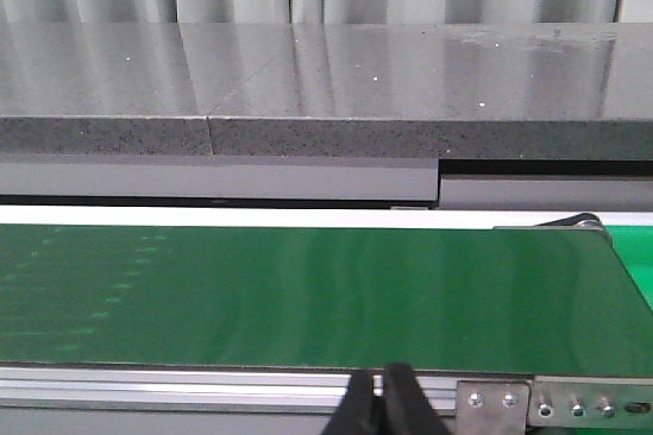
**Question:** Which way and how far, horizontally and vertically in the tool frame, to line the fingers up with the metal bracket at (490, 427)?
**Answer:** The sideways and vertical offset from the gripper's axis to the metal bracket at (490, 427) is 0.051 metres to the right and 0.107 metres down.

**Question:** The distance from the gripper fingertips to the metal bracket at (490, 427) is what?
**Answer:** The metal bracket at (490, 427) sits 0.182 metres from the gripper's fingertips.

